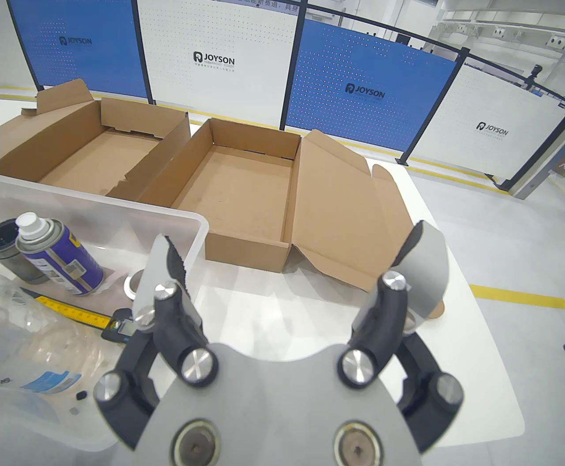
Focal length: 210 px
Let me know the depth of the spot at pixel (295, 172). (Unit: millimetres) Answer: 412
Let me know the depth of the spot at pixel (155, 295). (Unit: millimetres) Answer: 75
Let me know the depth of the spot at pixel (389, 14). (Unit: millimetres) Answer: 2124
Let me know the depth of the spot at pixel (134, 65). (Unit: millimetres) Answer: 2026
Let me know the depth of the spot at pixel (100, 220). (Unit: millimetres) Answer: 252
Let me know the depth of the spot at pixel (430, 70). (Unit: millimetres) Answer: 1796
